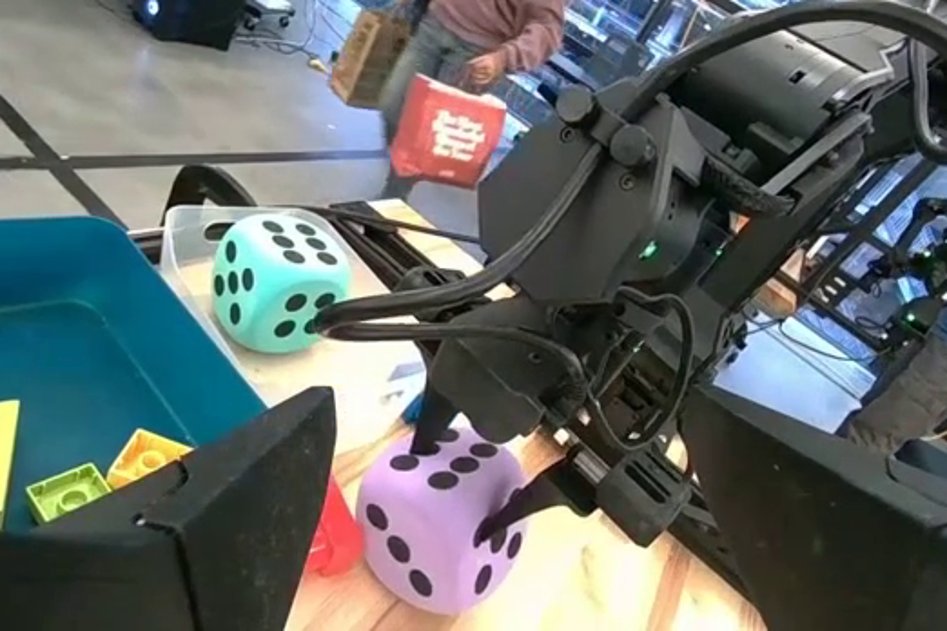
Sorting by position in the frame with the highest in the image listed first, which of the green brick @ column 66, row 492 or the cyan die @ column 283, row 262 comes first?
the cyan die
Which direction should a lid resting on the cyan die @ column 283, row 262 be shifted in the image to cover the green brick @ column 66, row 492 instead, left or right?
left
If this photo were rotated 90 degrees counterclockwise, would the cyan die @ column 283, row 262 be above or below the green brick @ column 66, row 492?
above
